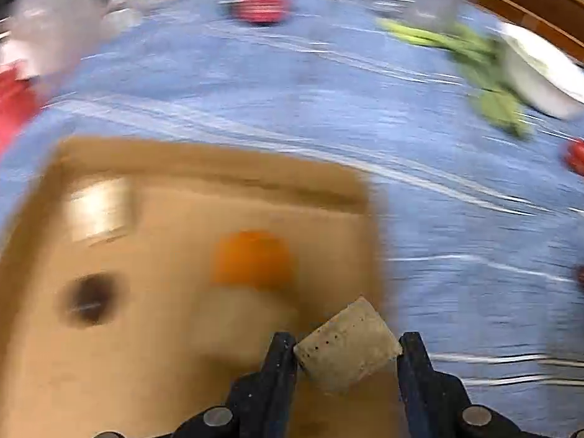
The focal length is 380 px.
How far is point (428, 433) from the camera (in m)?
0.076
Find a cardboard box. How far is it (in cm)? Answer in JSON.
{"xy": [39, 322], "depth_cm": 15.7}
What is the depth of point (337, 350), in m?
0.110
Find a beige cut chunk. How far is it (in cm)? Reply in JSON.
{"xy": [349, 353], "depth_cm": 11.0}
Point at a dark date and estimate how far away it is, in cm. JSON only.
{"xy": [90, 298], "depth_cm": 15.6}
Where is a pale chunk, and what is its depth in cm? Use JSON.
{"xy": [238, 316], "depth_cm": 16.4}
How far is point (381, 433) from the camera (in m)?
0.157
